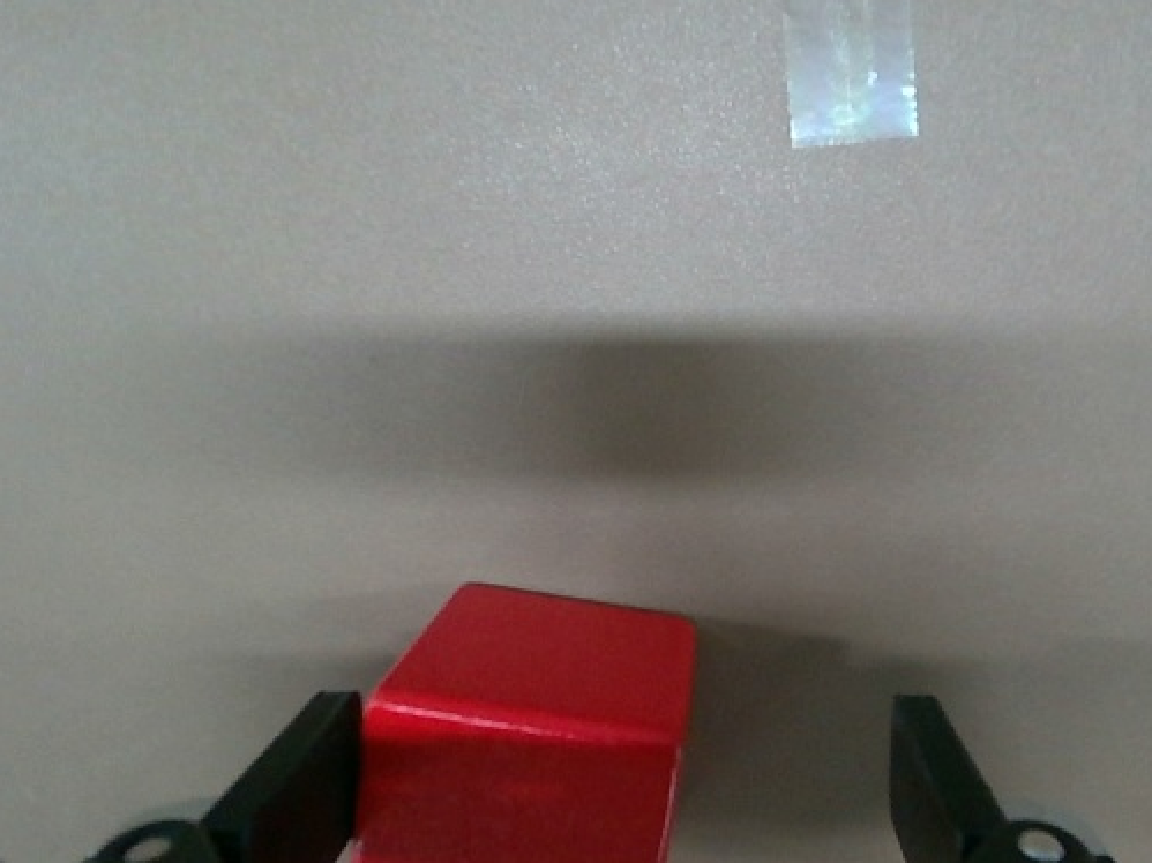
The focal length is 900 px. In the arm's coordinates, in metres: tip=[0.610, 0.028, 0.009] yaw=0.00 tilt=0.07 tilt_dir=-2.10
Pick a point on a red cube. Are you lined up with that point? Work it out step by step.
Red cube: at (534, 755)
Going straight down, the gripper lands at: (629, 714)
Error right in the picture ≈ -0.012 m
Error up in the picture ≈ 0.008 m (measured parallel to the ground, though from here the point appears below the landing spot)
Picture right, in the arm's axes = (cos(yaw), sin(yaw)) = (cos(0.00), sin(0.00)) = (1.000, 0.000)
Picture up, in the arm's axes = (-sin(yaw), cos(yaw)) = (0.000, 1.000)
Move = error right · picture right + error up · picture up = -0.012 · (1.000, 0.000) + 0.008 · (0.000, 1.000) = (-0.012, 0.008) m
New position = tip + move = (0.610, 0.028) + (-0.012, 0.008) = (0.598, 0.036) m
Distance to move = √((-0.012)² + 0.008²) = 0.014 m
Lined up (within 0.02 m)? 0.014 < 0.02, so yes
